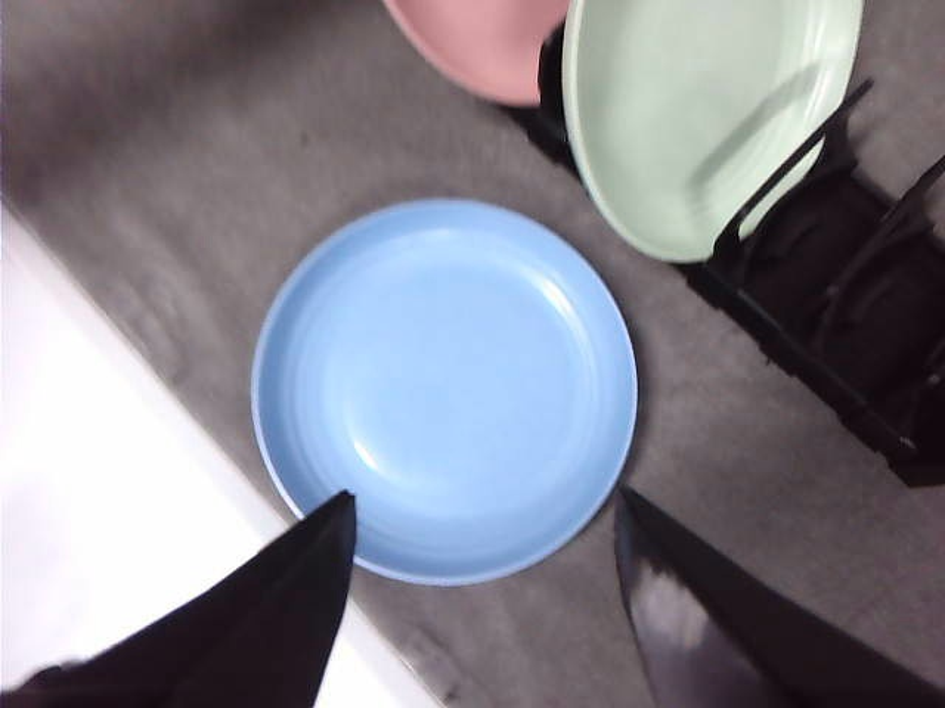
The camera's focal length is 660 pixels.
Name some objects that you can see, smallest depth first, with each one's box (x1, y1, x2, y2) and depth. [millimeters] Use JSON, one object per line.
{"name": "black dish rack", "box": [502, 27, 945, 487], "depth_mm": 313}
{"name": "light green plate", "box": [563, 0, 862, 261], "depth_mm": 354}
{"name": "blue plate", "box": [252, 199, 636, 586], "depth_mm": 369}
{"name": "pink plate", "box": [384, 0, 568, 105], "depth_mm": 373}

